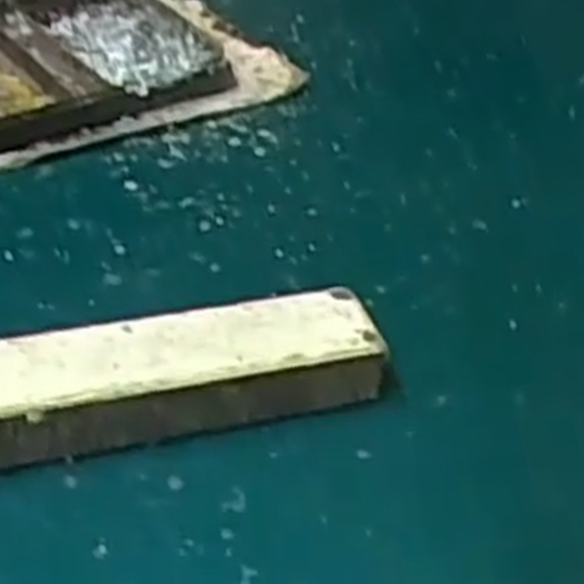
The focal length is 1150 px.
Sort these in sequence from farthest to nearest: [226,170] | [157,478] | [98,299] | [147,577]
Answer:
[226,170] > [98,299] > [157,478] > [147,577]

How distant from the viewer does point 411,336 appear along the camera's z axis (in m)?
0.32

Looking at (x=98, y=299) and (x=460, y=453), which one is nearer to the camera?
(x=460, y=453)

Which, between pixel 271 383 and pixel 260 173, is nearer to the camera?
pixel 271 383

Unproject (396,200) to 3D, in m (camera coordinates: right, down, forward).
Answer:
(0.034, -0.030, 0.377)

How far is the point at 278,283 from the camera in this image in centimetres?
33.8

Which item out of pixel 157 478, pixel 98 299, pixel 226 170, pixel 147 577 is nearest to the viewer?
pixel 147 577

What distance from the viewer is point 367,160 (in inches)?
15.58

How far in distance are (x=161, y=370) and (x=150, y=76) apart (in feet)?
0.50

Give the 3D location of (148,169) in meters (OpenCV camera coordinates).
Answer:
(-0.046, -0.039, 0.375)

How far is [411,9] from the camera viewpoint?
0.50 m

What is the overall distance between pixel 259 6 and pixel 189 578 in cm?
30.2

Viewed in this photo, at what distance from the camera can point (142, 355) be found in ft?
0.91

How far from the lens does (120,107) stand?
38.8cm

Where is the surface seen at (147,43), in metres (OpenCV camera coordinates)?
(-0.050, -0.085, 0.404)

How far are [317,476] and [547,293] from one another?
10.7cm

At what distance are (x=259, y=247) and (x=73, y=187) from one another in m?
0.06

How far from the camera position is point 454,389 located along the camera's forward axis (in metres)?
0.30

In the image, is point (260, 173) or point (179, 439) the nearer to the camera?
point (179, 439)

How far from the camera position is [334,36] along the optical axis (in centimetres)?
47.0

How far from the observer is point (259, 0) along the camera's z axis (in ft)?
1.61

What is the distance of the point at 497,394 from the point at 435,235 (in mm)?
75

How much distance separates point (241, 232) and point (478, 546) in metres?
0.13
